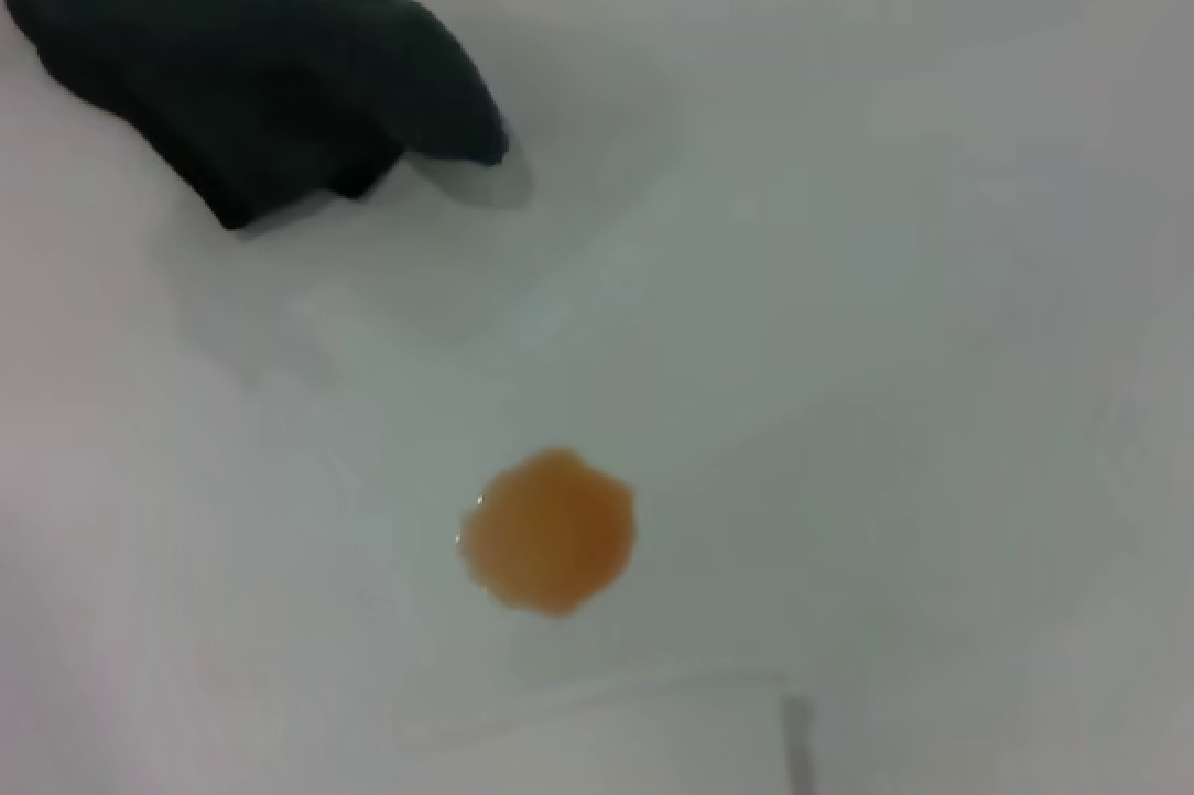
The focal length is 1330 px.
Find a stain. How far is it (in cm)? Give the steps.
Position in the image: (549, 534)
Edge pixels: (500, 602), (598, 469)
Size in the image = sqrt((598 - 500)^2 + (602 - 469)^2) = 165 px
True size ≈ 3.9 cm
Distance from the camera = focal length * true size / size in the image = 1330 * 3.9 / 165 = 31.4 cm
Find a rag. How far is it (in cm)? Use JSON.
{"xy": [250, 58], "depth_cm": 32.8}
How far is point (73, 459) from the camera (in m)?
0.311
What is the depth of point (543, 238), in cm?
34.2
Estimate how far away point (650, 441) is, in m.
0.322
